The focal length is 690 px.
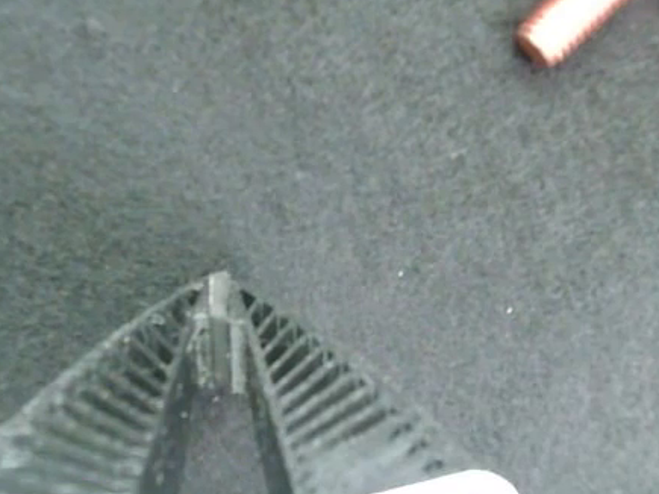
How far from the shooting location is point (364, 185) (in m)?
0.123

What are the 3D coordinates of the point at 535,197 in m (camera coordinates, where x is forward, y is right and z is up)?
(0.126, 0.037, 0.009)

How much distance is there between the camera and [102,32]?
11.4 centimetres

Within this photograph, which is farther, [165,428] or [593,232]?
[593,232]

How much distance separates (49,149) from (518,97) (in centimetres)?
8.3

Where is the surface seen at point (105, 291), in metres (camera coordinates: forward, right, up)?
(0.121, -0.040, -0.008)

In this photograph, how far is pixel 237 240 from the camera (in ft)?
0.400

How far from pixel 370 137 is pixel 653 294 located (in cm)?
5.9

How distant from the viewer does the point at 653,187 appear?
5.03 inches

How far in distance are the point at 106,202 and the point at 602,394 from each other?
97 mm

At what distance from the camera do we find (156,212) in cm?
12.0

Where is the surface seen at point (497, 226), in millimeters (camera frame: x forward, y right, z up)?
(126, 30, 4)

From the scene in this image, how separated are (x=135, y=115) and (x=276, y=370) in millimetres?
50

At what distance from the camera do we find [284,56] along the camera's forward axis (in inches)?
4.63

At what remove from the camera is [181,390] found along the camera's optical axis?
106mm

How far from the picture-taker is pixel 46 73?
0.373 feet

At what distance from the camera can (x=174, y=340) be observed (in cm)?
11.0

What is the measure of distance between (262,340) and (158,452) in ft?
0.084

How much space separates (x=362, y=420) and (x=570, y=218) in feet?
0.190

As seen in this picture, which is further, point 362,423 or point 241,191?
point 241,191

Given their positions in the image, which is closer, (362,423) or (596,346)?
(362,423)
